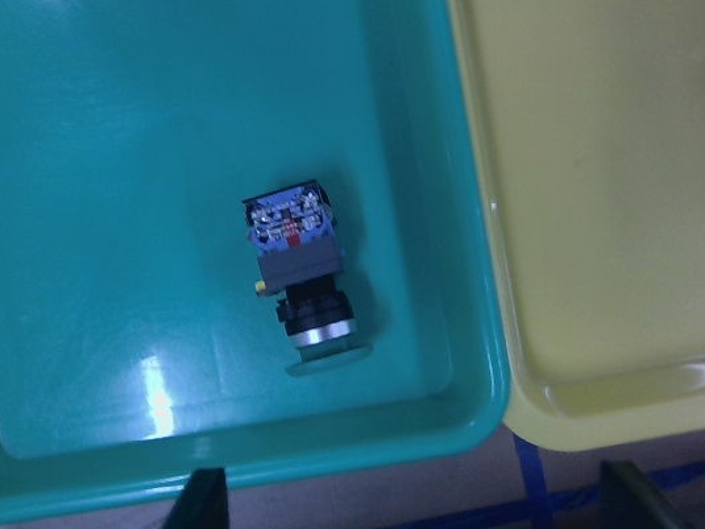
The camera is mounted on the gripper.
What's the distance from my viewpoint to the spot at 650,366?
Looks like 28.3 centimetres.
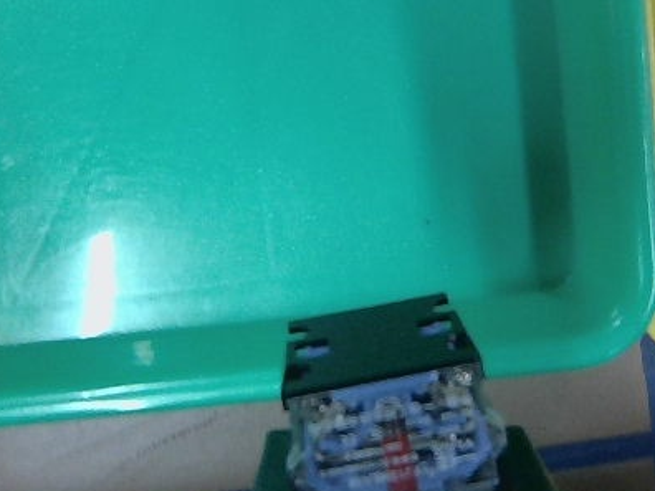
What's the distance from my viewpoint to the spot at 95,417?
Looks like 25.2 centimetres.
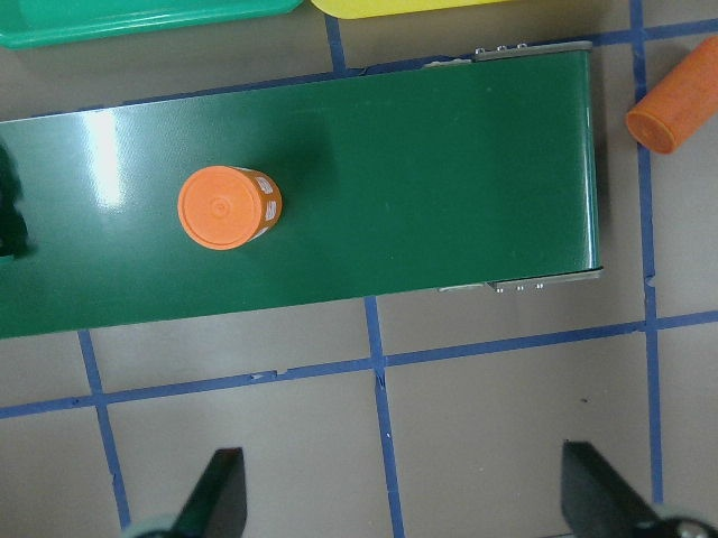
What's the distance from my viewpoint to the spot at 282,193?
Looks like 36.0 centimetres.
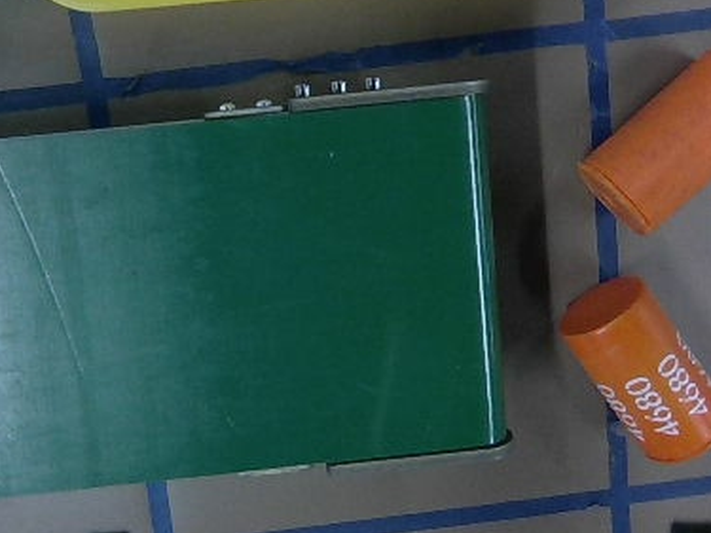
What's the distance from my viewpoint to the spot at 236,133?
Looks like 34.6 centimetres.
